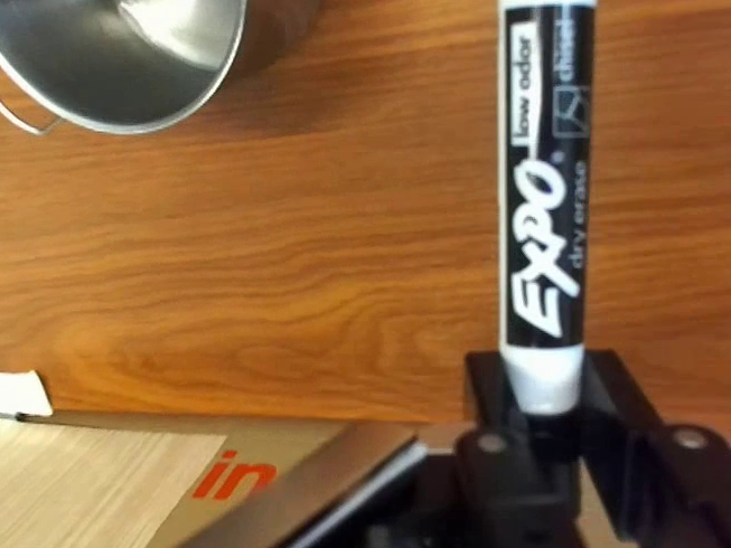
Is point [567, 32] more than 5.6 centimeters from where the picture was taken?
Yes.
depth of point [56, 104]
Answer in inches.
The depth is 10.2 inches.
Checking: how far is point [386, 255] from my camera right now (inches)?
Point [386, 255] sits about 12.6 inches away.
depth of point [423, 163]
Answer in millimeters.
It's roughly 298 millimeters from the lens.
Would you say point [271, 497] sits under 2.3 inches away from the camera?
No.
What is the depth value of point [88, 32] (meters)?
The camera is 0.292 meters from point [88, 32].
